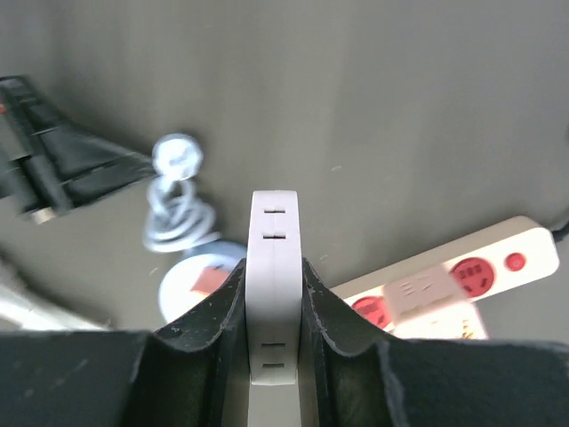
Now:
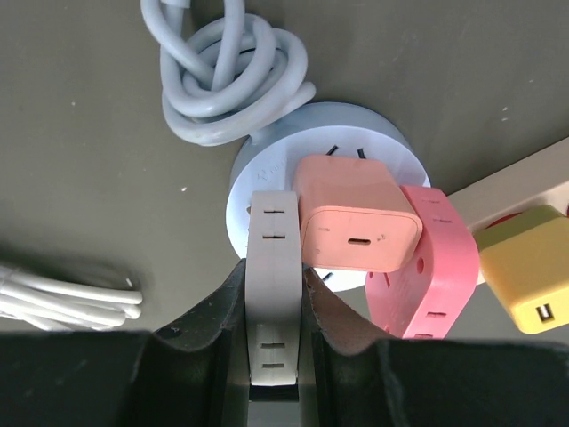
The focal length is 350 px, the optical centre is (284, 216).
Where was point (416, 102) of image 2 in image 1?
hidden
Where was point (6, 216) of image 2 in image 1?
[46, 269]
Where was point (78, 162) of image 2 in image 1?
[98, 247]
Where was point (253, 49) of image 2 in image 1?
[191, 214]
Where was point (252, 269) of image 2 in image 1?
moved
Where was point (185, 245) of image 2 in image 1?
[143, 306]
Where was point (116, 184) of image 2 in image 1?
[114, 262]
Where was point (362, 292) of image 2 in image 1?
hidden
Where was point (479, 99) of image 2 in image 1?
[306, 252]
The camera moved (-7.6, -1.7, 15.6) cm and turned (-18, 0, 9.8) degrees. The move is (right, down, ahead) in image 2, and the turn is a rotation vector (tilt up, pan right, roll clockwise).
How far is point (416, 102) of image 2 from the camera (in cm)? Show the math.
In image 1: hidden, so can't triangulate
Depth by eye ≈ 16.6 cm
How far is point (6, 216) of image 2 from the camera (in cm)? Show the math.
In image 1: (46, 269)
Lens distortion: small
Corrected for the turn = (46, 269) rotated by (18, 0, -9.8) degrees = (53, 198)
Parallax in x = 53 - 6 = 47 px
Pixels from centre = 53 - 284 = -231 px
Depth = (focal length * move right - pixels from centre * move ahead) / parallax = (350 * (-7.6) - (-231) * 15.6) / 47 = (-2660 - (-3603.6)) / 47 = 943.6 / 47 = 20.1 cm
